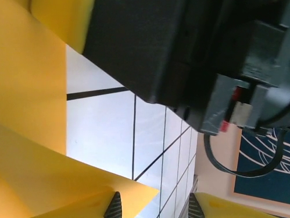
The side of the gripper that the paper at pixel 19,94 is on is the left.
Along the tool axis, the paper at pixel 19,94 sits beyond the tool tip by 0.031 m.
